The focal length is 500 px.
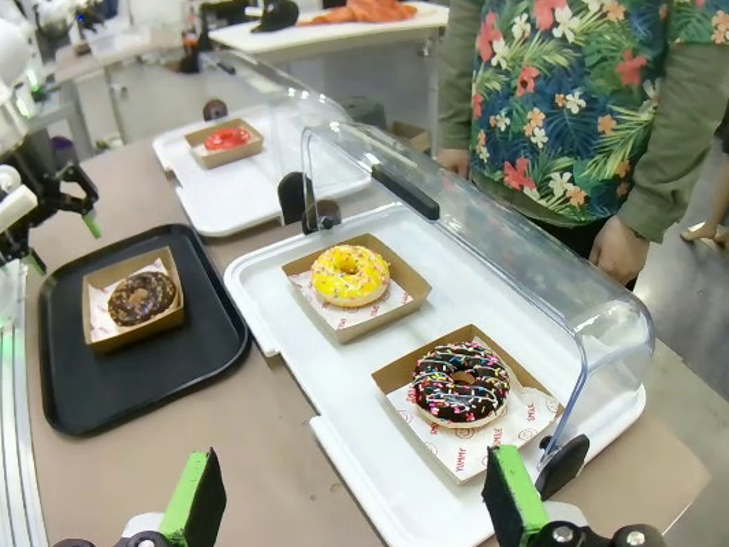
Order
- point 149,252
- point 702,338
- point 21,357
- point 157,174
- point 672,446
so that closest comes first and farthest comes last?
point 672,446 < point 149,252 < point 21,357 < point 157,174 < point 702,338

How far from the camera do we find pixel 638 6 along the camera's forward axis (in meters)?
0.472

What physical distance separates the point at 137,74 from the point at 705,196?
455.3 centimetres

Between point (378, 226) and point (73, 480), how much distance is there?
1.656ft

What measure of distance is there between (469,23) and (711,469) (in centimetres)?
130.2

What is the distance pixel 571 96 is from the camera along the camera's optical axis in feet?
1.957

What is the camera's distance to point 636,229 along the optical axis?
0.583 meters

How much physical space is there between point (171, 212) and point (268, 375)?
0.406 meters

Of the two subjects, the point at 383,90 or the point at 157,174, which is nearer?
the point at 157,174

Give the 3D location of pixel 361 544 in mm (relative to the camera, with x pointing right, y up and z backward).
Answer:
(-4, -223, -367)

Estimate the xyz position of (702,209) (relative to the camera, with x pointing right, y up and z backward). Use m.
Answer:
(1.755, 0.359, -2.158)

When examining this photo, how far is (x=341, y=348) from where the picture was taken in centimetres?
53.0

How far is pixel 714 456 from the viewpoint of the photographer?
1.110 meters

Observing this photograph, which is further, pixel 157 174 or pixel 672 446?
pixel 157 174

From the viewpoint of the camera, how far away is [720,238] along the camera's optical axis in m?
1.943

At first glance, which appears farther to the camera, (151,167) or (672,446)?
(151,167)

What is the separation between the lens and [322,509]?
1.293 ft

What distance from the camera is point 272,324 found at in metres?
0.563

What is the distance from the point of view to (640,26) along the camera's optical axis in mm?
486

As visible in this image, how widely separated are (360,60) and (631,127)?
1961mm

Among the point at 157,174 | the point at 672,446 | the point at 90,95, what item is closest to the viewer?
the point at 672,446

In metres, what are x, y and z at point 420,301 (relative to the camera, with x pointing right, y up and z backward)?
(0.062, -0.031, -0.550)

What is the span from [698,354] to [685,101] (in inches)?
54.76
